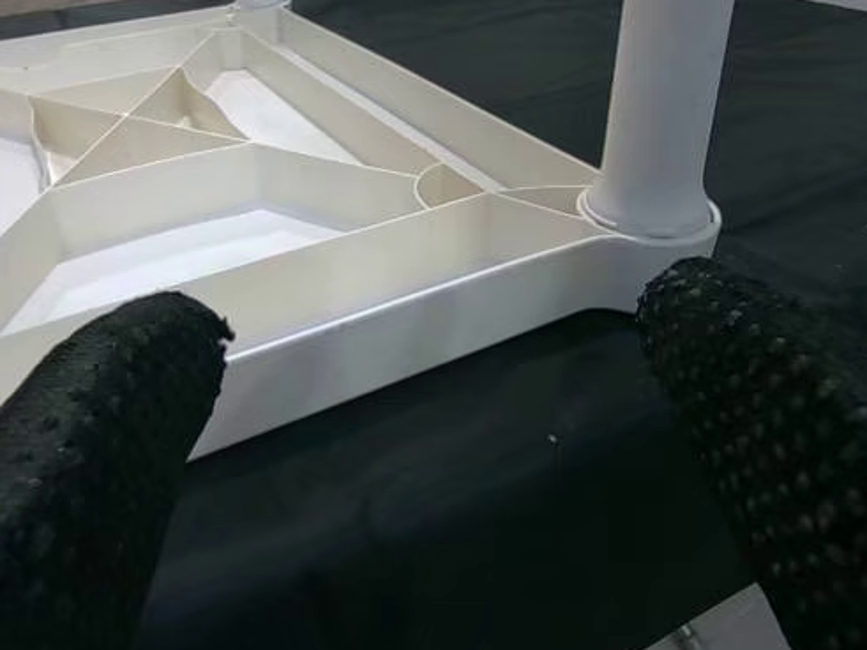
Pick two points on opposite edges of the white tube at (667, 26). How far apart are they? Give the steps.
Physical span: about 3.7 cm
Edges: (621, 20), (726, 35)
Span in pixels = sqrt((726 - 621)^2 + (35 - 20)^2) = 106 px
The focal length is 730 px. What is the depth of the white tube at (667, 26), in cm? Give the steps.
Depth = focal length * physical span / span in pixels = 730 * 3.7 / 106 = 25.5 cm
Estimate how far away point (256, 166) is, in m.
0.379
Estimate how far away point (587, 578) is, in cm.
22.9
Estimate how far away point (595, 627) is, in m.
0.237
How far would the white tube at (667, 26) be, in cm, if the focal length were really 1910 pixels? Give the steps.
Depth = focal length * physical span / span in pixels = 1910 * 3.7 / 106 = 66.7 cm
